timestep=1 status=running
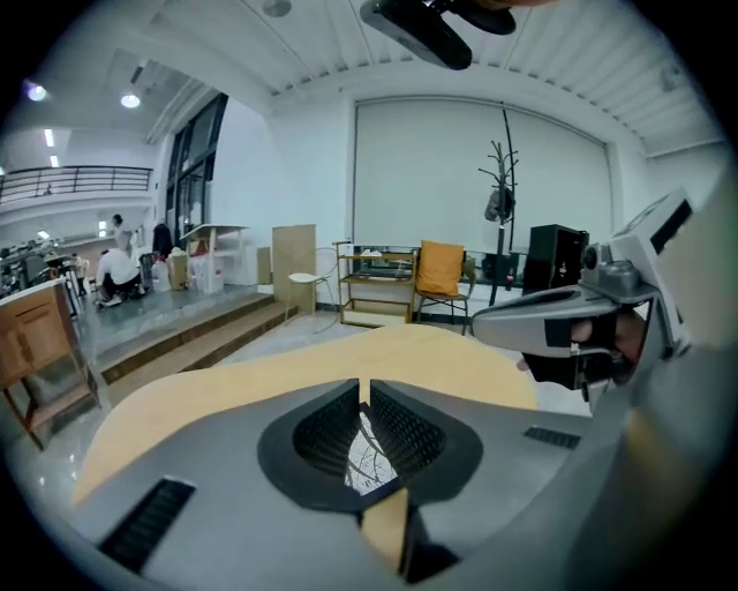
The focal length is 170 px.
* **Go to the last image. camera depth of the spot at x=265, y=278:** 2.08 metres
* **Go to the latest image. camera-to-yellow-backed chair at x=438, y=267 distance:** 1.47 metres
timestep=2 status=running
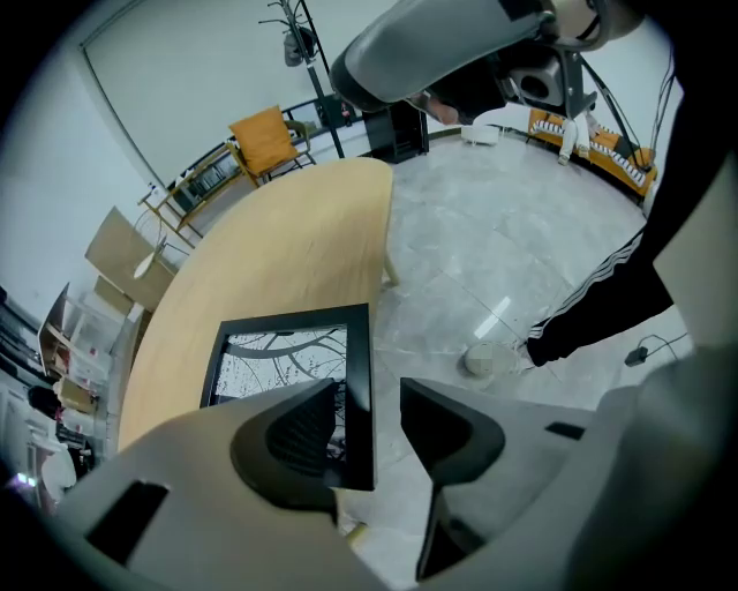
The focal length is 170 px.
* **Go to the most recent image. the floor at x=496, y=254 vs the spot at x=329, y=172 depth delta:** 0.32 metres
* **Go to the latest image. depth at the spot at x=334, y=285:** 0.16 metres
